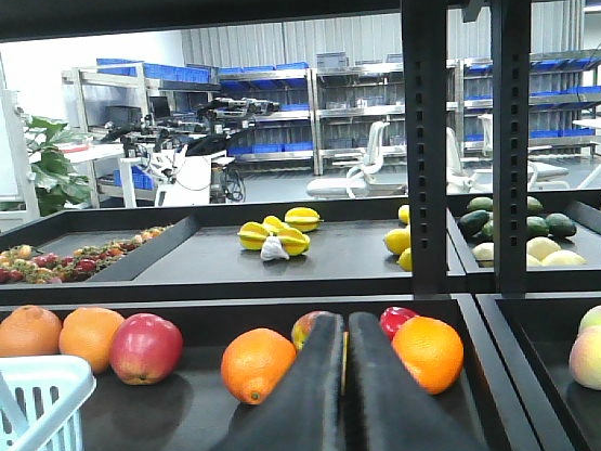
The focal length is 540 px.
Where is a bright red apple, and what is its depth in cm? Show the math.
Pixel: (147, 342)
Edges: (146, 313), (146, 384)
Apparent size = 384 − 313 = 71 px
True size ≈ 9.3 cm
Depth = focal length × true size / apparent size = 540 × 9.3 / 71 = 70.7 cm
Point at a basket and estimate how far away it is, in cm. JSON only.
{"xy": [44, 388], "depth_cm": 49.3}
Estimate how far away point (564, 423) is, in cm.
55.4
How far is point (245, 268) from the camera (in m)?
1.23
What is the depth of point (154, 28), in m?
1.12
